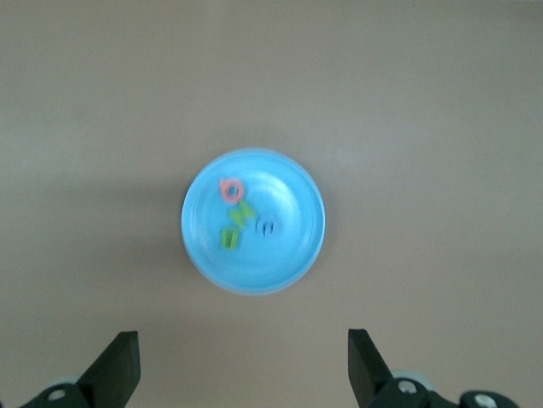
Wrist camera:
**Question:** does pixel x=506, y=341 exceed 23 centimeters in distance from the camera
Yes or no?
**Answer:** Yes.

